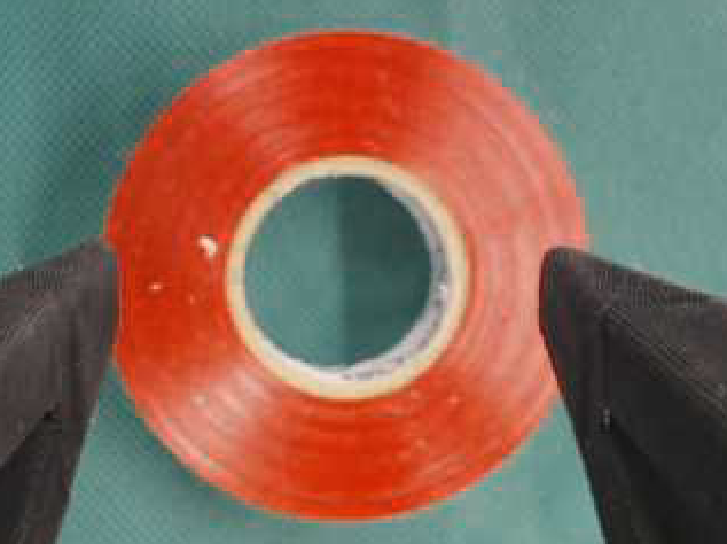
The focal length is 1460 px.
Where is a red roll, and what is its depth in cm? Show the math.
Location: (388, 434)
Endpoints: (291, 515), (386, 35)
Apparent size = sqrt((386 - 291)^2 + (515 - 35)^2) = 489 px
True size: about 7.4 cm
Distance = focal length * true size / apparent size = 1460 * 7.4 / 489 = 22.1 cm
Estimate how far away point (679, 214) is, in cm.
24.4
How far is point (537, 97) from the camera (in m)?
0.241
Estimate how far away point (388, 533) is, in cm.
24.1
